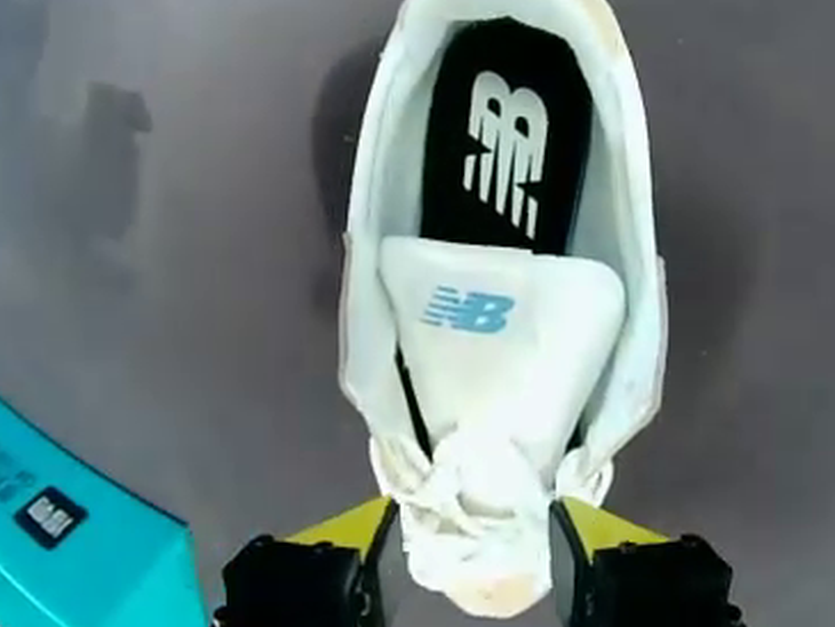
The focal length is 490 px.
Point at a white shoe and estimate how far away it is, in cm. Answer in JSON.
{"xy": [506, 282], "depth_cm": 12.8}
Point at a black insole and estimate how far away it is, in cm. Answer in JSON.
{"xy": [511, 115], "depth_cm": 16.3}
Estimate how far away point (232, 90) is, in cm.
21.0
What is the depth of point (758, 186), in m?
0.197
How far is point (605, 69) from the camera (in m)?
0.109
